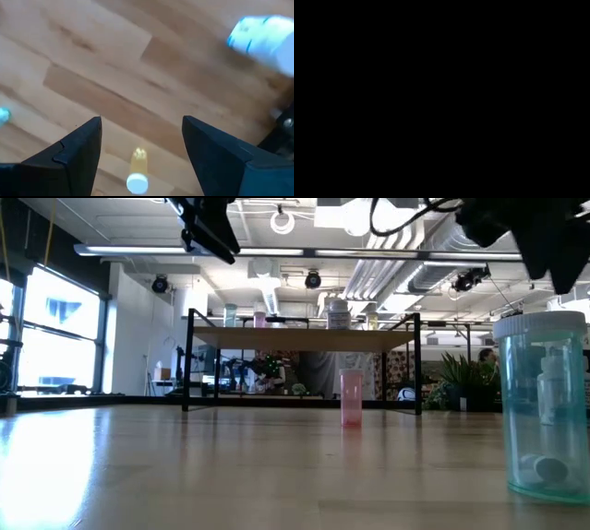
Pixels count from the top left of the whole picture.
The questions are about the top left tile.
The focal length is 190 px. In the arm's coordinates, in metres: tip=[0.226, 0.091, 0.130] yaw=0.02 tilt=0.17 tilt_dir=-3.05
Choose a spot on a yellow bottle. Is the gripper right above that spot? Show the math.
Yellow bottle: at (138, 175)
Going straight down, the gripper lands at: (154, 66)
Offset right in the picture ≈ -0.011 m
Offset up in the picture ≈ -0.124 m
Picture right, in the arm's axes = (cos(yaw), sin(yaw)) = (cos(0.02), sin(0.02)) = (1.000, 0.020)
Picture up, in the arm's axes = (-sin(yaw), cos(yaw)) = (-0.020, 1.000)
Move = offset right · picture right + offset up · picture up = -0.011 · (1.000, 0.020) + (-0.124) · (-0.020, 1.000) = (-0.009, -0.124) m
Goal = tip + move = (0.226, 0.091) + (-0.009, -0.124) = (0.217, -0.033) m
Length of the move = √((-0.009)² + (-0.124)²) = 0.124 m
Lined up (within 0.02 m)? 0.124 ≥ 0.02, so no
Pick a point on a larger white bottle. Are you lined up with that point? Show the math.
Larger white bottle: at (272, 39)
Going straight down, the gripper lands at: (154, 66)
Offset right in the picture ≈ 0.091 m
Offset up in the picture ≈ 0.042 m
Picture right, in the arm's axes = (cos(yaw), sin(yaw)) = (cos(0.02), sin(0.02)) = (1.000, 0.020)
Picture up, in the arm's axes = (-sin(yaw), cos(yaw)) = (-0.020, 1.000)
Move = offset right · picture right + offset up · picture up = 0.091 · (1.000, 0.020) + 0.042 · (-0.020, 1.000) = (0.090, 0.044) m
Goal = tip + move = (0.226, 0.091) + (0.090, 0.044) = (0.316, 0.135) m
Length of the move = √(0.090² + 0.044²) = 0.100 m
Lined up (within 0.02 m)? 0.100 ≥ 0.02, so no
